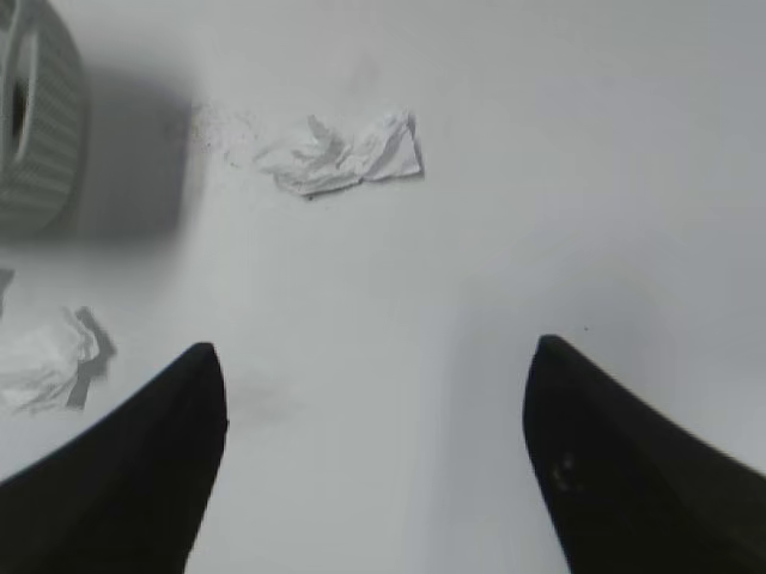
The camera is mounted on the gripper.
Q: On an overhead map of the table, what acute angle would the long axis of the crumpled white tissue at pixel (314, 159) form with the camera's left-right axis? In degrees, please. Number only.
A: 11
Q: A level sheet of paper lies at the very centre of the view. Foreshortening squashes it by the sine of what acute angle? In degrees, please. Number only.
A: 88
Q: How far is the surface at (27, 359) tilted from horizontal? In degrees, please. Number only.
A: 39
